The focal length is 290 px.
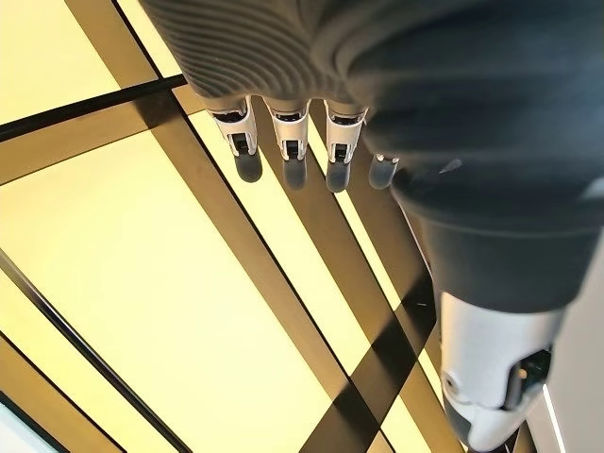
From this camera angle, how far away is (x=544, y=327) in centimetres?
7.7

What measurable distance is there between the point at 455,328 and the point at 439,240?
3.5 cm

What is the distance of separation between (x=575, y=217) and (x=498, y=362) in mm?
58

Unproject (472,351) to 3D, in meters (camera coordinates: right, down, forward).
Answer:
(0.050, 0.033, 0.090)

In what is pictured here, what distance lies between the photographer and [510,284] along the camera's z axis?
0.228 feet

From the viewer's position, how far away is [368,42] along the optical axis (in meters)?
0.04

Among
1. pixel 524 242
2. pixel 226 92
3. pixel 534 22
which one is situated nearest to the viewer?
pixel 534 22

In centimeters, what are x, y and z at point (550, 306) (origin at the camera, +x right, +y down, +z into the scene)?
(5.7, 1.5, 7.0)

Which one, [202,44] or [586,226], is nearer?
[586,226]

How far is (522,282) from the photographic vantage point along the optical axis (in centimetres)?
6.7

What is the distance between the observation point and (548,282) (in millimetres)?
63

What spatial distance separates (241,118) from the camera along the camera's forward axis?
4.88 inches

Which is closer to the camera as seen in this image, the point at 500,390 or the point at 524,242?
the point at 524,242

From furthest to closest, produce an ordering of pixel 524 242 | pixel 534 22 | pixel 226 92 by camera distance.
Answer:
pixel 226 92, pixel 524 242, pixel 534 22

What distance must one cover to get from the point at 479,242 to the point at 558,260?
0.044ft

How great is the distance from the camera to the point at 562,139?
4.5cm

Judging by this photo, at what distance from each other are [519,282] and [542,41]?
0.05m

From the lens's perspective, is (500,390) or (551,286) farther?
(500,390)

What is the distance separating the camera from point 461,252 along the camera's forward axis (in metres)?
0.07

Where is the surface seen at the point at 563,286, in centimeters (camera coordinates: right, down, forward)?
(5.3, 0.9, 6.1)

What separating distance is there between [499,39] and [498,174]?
2.5 centimetres

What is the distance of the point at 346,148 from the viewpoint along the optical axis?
14.6cm
